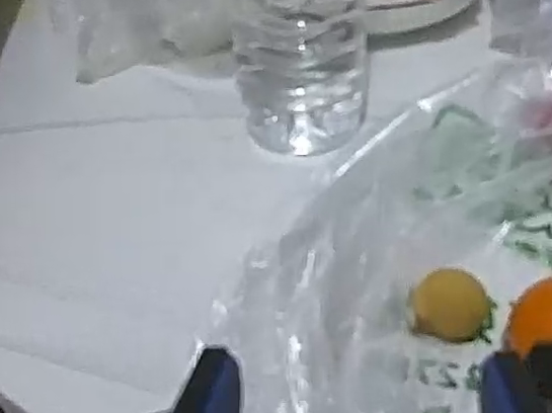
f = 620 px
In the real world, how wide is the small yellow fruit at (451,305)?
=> Approximately 29 millimetres.
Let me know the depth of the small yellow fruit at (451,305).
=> The depth is 211 millimetres.
